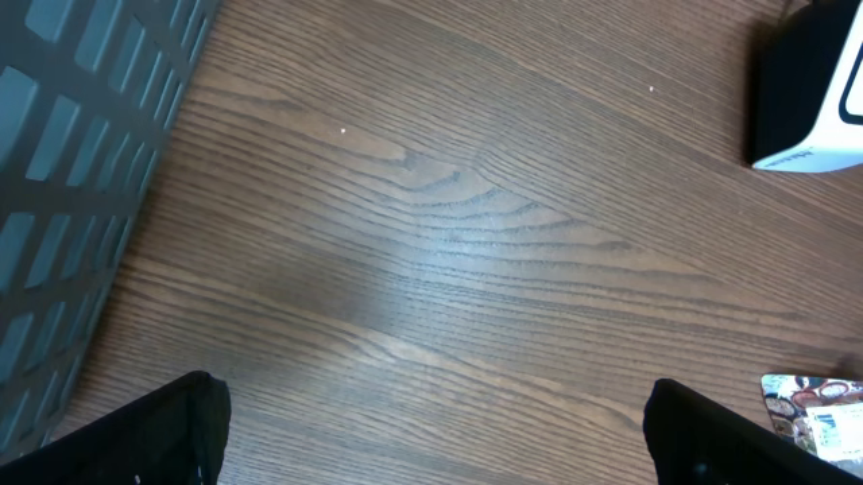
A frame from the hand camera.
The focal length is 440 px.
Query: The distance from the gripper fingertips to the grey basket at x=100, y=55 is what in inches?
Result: 5.7 in
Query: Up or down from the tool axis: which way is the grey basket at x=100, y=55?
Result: up
